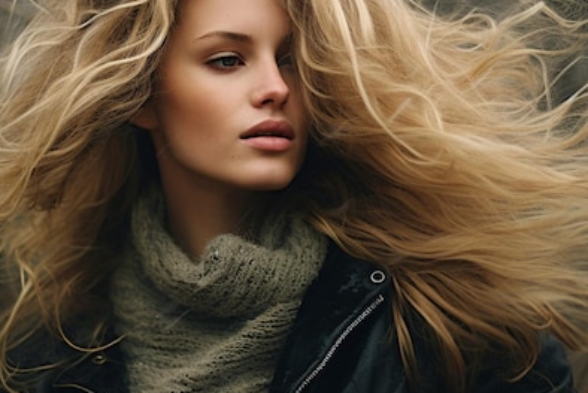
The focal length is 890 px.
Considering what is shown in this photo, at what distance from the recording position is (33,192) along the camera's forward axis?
2103 mm

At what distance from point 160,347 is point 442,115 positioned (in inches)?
31.5

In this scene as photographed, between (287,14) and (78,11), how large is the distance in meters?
0.52

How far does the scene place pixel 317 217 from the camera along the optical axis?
198 centimetres

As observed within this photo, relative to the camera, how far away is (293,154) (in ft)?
6.09

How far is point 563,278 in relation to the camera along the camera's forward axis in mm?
1916

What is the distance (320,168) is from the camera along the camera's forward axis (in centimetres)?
206

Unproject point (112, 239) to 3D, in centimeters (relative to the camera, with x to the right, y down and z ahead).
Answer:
(-46, 11, 227)

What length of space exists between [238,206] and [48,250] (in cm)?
59

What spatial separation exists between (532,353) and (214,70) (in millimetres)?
859

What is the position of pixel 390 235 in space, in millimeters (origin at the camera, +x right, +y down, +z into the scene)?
(212, 85, 1971)

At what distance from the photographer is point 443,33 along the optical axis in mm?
2047

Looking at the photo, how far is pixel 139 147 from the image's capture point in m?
2.22

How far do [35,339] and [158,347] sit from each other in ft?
1.38

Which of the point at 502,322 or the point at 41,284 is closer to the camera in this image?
the point at 502,322

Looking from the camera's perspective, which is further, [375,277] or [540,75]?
[540,75]

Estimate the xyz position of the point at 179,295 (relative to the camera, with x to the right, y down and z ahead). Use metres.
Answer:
(-0.24, 0.21, 1.92)

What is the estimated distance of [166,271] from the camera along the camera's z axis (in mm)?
1947

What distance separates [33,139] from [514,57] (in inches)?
44.8

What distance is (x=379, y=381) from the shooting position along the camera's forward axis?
70.8 inches
